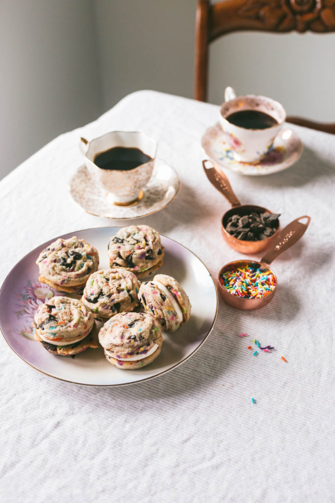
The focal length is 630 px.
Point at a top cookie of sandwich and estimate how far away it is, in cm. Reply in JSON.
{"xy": [67, 264], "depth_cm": 67.2}
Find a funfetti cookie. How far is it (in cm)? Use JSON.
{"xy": [64, 326], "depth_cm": 60.7}
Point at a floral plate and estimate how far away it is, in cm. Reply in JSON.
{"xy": [266, 164], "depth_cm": 85.7}
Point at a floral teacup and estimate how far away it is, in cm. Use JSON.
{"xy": [250, 137], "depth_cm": 81.8}
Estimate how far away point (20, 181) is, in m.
0.839
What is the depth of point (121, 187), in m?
0.768
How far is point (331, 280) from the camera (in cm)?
71.6
